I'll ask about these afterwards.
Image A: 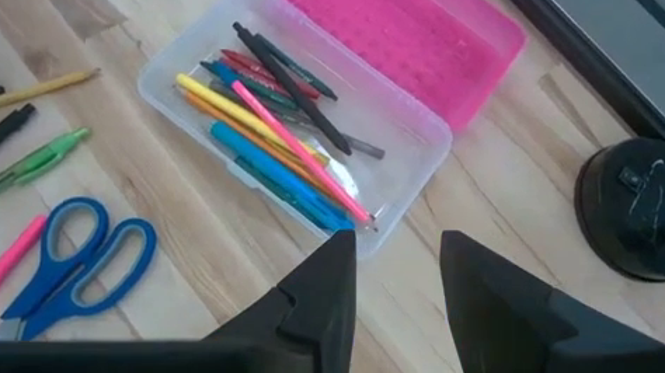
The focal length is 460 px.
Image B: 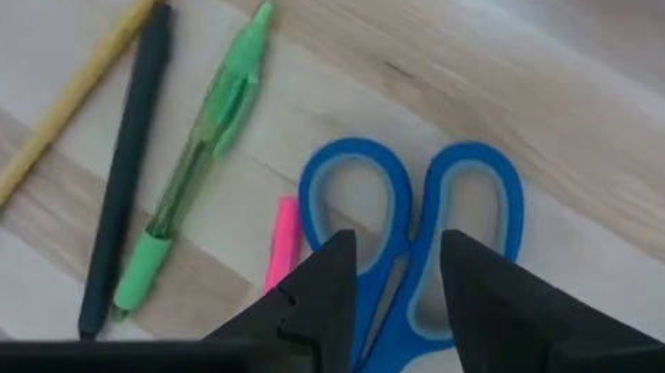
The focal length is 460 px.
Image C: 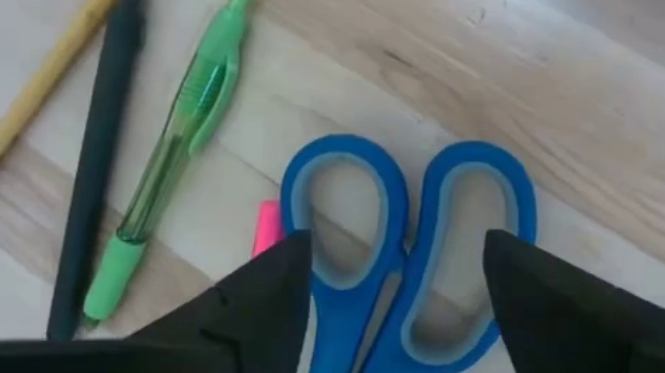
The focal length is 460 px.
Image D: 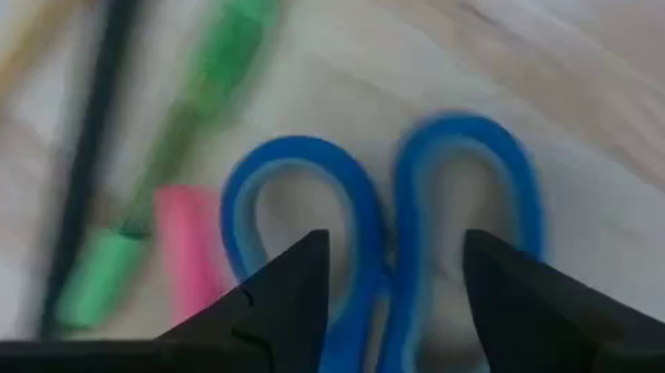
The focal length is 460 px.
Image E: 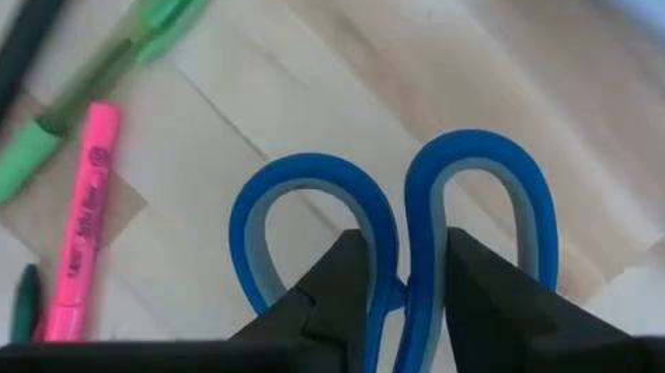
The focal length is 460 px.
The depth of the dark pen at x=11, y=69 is 159 millimetres.
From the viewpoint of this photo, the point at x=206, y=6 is 157 millimetres away.
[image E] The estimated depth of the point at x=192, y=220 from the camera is 173 millimetres.
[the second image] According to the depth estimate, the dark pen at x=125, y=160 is 181 millimetres from the camera.
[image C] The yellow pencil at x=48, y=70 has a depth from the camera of 170 millimetres.
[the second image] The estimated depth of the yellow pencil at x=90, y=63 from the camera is 184 millimetres.
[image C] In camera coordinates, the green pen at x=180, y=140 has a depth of 155 millimetres.
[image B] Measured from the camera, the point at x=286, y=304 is 70 millimetres away.
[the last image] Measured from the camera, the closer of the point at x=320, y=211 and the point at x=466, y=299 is the point at x=466, y=299.
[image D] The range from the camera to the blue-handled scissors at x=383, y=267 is 110 millimetres.
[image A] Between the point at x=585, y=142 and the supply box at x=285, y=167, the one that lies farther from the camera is the point at x=585, y=142.
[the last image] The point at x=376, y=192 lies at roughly 100 millimetres from the camera.
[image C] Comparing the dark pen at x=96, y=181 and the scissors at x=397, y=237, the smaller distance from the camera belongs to the scissors.
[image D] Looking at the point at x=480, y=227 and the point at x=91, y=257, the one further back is the point at x=91, y=257.
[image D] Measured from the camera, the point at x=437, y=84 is 107 millimetres away.
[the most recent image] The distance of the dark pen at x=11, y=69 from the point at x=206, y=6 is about 70 millimetres.
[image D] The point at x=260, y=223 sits 125 millimetres from the camera.
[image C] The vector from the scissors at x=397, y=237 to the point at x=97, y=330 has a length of 127 millimetres.
